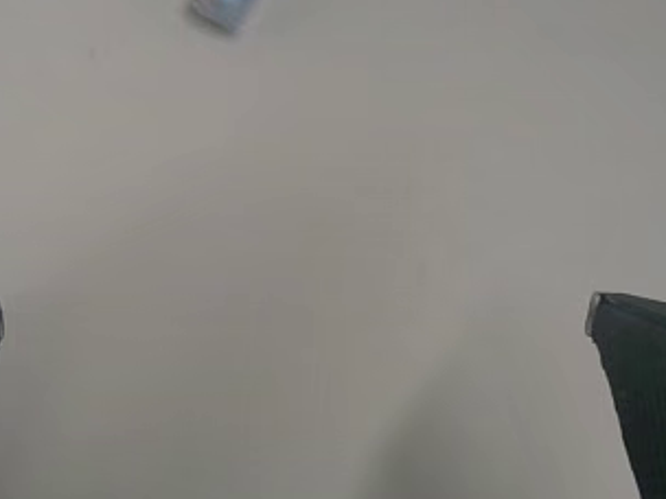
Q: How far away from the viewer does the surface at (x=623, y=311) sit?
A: 101 mm
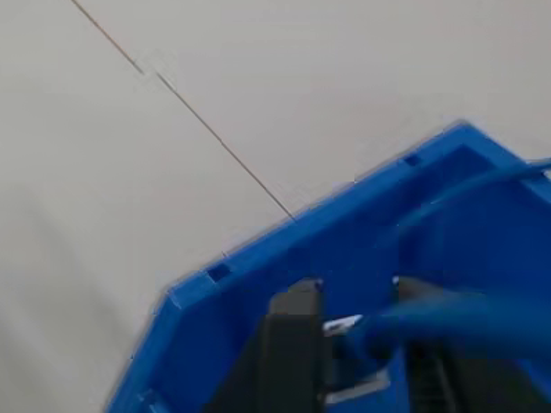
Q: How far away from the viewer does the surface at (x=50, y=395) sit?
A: 256 mm
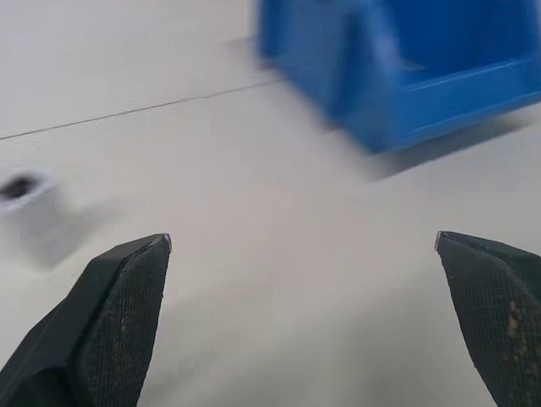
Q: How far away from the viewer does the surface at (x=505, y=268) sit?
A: 74 mm
